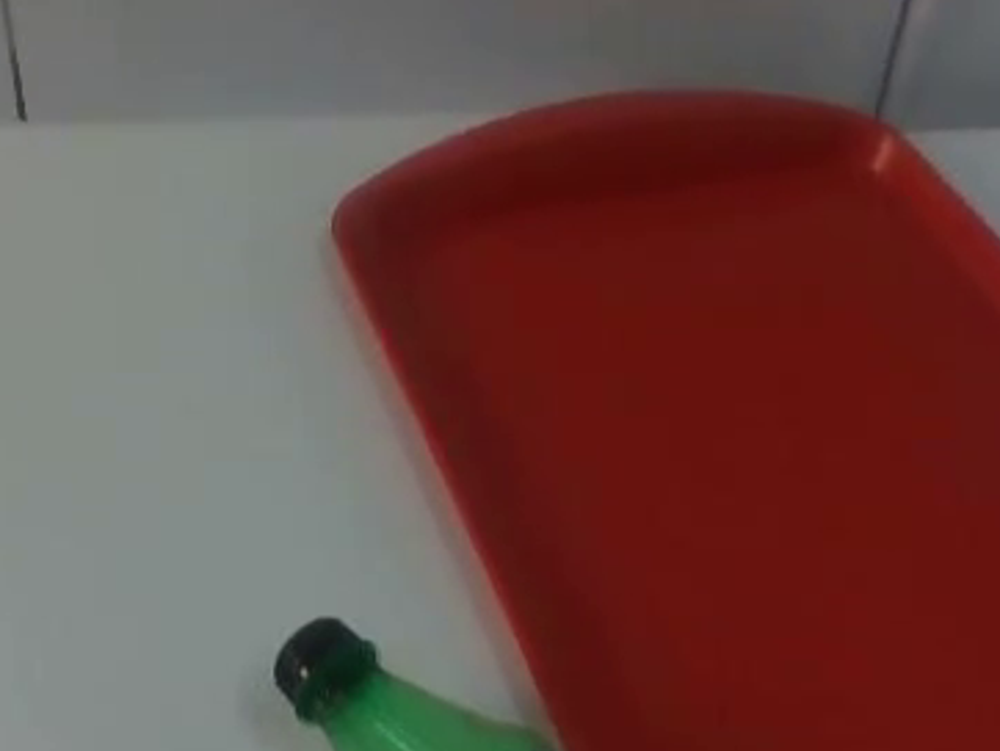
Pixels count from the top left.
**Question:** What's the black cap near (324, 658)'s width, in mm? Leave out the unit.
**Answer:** 27

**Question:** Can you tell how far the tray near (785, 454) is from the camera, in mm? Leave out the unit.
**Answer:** 611

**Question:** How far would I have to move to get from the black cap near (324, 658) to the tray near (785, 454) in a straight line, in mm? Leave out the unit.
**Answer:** 215

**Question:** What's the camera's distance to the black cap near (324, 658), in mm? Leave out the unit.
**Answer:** 499

